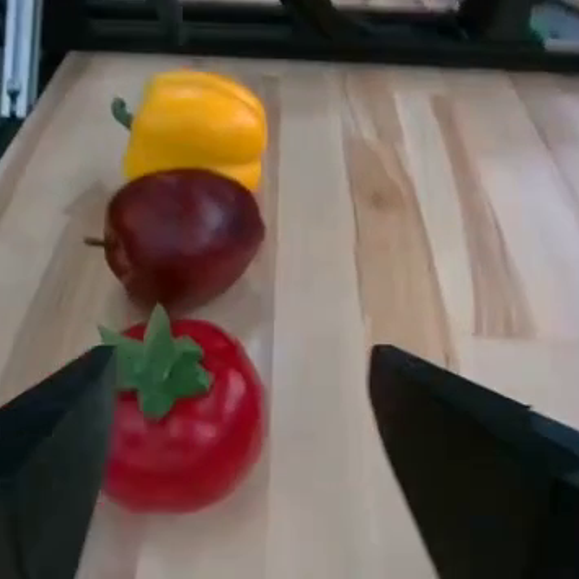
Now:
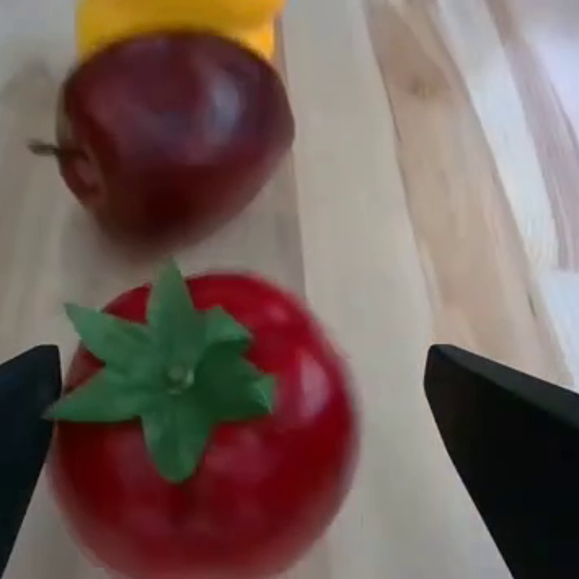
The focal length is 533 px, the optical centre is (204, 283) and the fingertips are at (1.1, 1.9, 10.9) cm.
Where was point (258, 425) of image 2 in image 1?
[203, 399]
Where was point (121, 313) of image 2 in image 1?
[130, 335]
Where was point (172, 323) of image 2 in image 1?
[158, 342]
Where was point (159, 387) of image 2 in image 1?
[149, 376]
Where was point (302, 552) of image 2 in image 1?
[232, 484]
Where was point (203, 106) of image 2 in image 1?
[195, 219]
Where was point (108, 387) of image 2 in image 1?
[121, 374]
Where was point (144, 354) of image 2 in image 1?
[141, 358]
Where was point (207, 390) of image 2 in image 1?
[175, 378]
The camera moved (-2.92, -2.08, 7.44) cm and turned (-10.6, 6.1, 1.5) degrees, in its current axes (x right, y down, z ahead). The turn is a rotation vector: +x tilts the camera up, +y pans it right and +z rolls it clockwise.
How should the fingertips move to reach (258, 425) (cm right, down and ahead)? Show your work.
Same point in image 1: (203, 399)
Lens distortion: small
Corrected for the turn = (203, 399) rotated by (10.6, -6.1, -1.5) degrees = (148, 300)
Parallax in y = 300 - 425 = -125 px
Pixels from centre = 300 - 283 = 17 px
Depth = (focal length * move down - pixels from centre * move ahead) / parallax = (533 * (-2.08) - 17 * 7.44) / (-125) = (-1108.64 - 126.48) / (-125) = -1235.12 / (-125) = 9.9 cm
Right of the camera = (x - centre x) * depth / focal length = (258 - 204) * 9.9 / 533 = 1.0 cm
Down from the camera = (y - centre y) * depth / focal length = (425 - 283) * 9.9 / 533 = 2.6 cm
Offset = (right, down, depth) - fingertips = (1.0, 2.6, 9.9) - (1.1, 1.9, 10.9) = (-0.1, 0.7, -1.0) cm
Is that point where the fingertips would close? yes
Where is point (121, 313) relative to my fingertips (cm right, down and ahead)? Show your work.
Same point in image 1: (130, 335)
Lens distortion: small
Corrected for the turn = (130, 335) rotated by (10.6, -6.1, -1.5) degrees = (71, 239)
Parallax in y = 239 - 313 = -74 px
Pixels from centre = 239 - 283 = -44 px
Depth = (focal length * move down - pixels from centre * move ahead) / parallax = (533 * (-2.08) - (-44) * 7.44) / (-74) = (-1108.64 - (-327.36)) / (-74) = -781.28 / (-74) = 10.6 cm
Right of the camera = (x - centre x) * depth / focal length = (121 - 204) * 10.6 / 533 = -1.7 cm
Down from the camera = (y - centre y) * depth / focal length = (313 - 283) * 10.6 / 533 = 0.6 cm
Offset = (right, down, depth) - fingertips = (-1.7, 0.6, 10.6) - (1.1, 1.9, 10.9) = (-2.8, -1.3, -0.3) cm
Is that point where the fingertips would close? maybe
